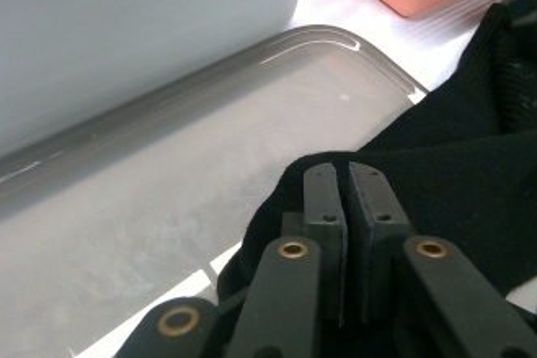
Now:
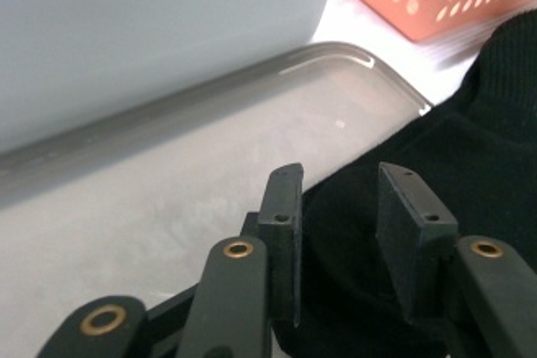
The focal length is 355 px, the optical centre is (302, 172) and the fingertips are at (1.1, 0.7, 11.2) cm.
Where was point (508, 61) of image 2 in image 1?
[502, 43]
